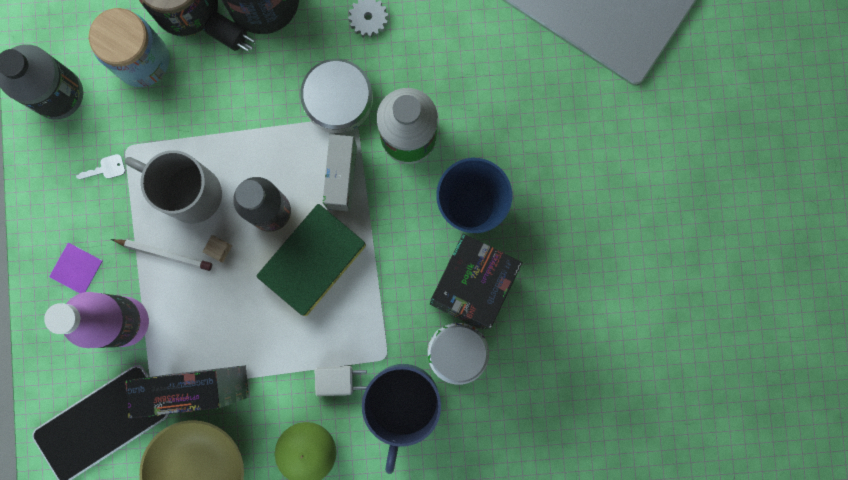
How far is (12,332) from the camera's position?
1.304m

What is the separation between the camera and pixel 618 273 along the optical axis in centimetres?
131.1

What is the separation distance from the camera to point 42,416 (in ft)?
4.251

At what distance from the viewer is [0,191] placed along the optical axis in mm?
2038

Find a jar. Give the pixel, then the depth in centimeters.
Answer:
(128, 47), 122.2 centimeters

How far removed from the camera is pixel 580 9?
1327 mm

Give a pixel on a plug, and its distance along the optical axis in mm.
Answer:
(336, 381), 1277 mm

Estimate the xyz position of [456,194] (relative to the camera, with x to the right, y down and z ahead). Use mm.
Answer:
(39, -55, 1315)

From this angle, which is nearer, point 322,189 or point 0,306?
point 322,189

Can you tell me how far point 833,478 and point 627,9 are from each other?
0.610m

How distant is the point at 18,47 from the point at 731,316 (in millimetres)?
880

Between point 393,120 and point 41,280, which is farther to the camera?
point 41,280

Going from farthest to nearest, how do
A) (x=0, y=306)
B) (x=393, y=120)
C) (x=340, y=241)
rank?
1. (x=0, y=306)
2. (x=340, y=241)
3. (x=393, y=120)

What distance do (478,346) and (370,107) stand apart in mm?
331

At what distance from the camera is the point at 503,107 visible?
52.31 inches

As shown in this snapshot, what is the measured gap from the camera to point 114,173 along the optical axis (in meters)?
1.317

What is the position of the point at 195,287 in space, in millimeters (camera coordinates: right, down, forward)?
(-273, 57, 1306)

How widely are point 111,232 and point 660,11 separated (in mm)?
715

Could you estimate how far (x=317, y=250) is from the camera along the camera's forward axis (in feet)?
4.189
